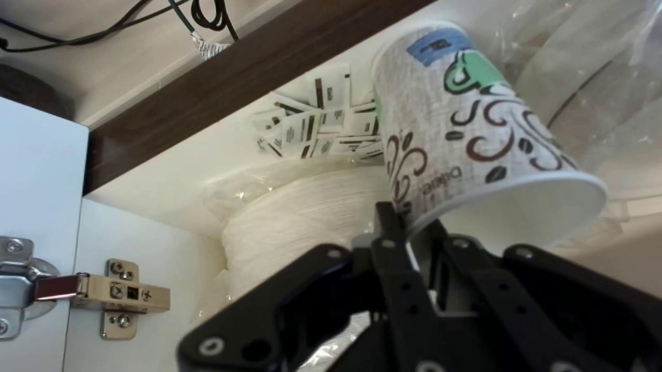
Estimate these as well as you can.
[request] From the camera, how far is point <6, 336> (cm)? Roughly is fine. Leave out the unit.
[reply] 20
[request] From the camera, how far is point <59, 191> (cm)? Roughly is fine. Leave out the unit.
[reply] 25
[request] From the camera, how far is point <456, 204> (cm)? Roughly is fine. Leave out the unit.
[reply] 14
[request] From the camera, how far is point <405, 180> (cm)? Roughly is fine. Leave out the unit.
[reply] 16
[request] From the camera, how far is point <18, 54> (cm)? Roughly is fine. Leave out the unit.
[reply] 86
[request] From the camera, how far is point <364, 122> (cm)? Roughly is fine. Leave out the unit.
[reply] 26
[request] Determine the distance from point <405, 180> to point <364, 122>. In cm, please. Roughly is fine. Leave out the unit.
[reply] 11
